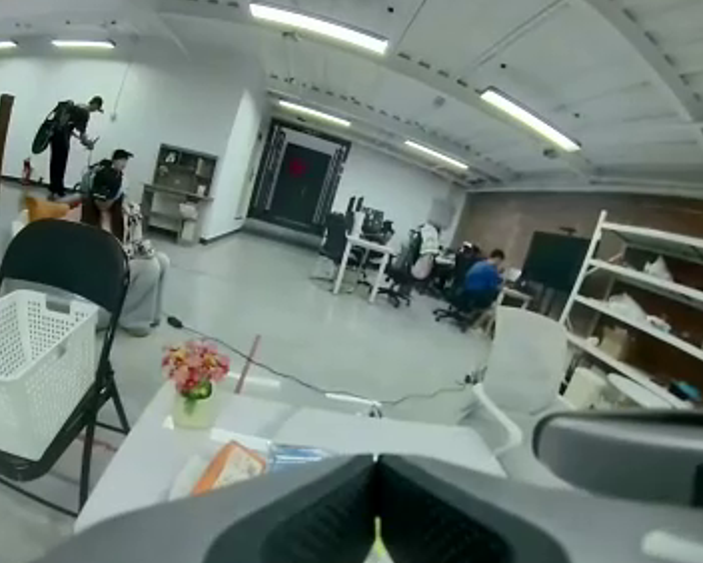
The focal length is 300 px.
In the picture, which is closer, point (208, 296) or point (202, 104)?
point (208, 296)

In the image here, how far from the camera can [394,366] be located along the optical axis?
2251 millimetres

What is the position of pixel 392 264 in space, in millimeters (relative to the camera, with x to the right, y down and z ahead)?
(556, -235, 4072)

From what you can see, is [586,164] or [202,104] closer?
[586,164]

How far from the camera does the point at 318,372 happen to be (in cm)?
185.7

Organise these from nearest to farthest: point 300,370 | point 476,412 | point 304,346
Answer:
point 476,412, point 300,370, point 304,346

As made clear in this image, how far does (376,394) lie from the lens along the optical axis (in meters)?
1.790

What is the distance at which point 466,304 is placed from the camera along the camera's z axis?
3.883 m

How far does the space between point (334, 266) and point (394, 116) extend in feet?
9.063

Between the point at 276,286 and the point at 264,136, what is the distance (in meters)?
3.401

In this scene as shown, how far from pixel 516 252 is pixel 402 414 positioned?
160.89 inches

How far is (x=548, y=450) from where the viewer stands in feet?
0.327

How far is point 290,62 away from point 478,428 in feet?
15.817

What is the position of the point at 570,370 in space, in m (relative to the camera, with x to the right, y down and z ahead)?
(2.259, 0.898, 2.586)

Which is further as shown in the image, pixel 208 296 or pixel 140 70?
pixel 140 70

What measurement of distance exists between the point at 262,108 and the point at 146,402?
5.249 m

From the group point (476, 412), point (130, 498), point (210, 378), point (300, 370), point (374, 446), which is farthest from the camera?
point (300, 370)

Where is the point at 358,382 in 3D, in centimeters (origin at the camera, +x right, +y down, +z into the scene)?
(4.2, 65.1, 187.3)

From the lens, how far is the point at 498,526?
0.052m

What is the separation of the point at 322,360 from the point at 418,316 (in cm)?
216.1

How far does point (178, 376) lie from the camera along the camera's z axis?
1.815ft

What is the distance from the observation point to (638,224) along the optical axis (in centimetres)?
266.2

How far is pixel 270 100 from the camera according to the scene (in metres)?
5.022
